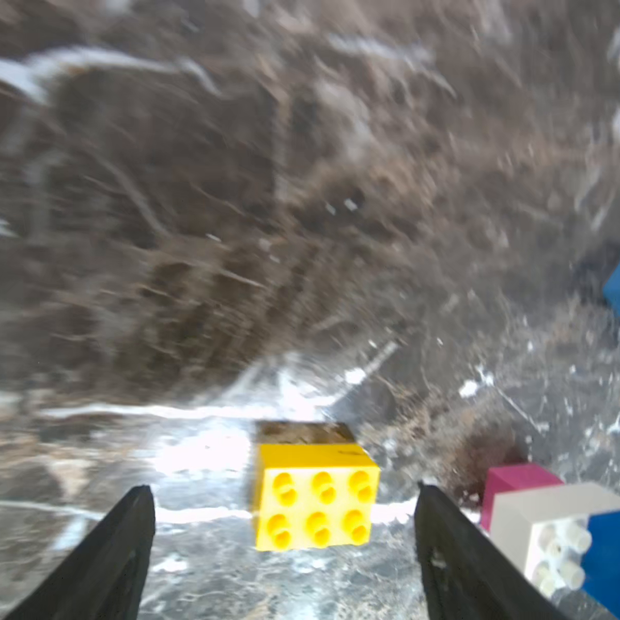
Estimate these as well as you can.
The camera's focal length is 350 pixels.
Operator: The yellow brick, relative to the gripper: left side or right side?
Robot: To grasp the yellow brick, the jaws have to slide right.
Operator: What forward distance along the gripper's axis separates the fingertips from the yellow brick (centimetres)?
Robot: The remaining forward travel before the fingers are even with the yellow brick is 2.7 centimetres.
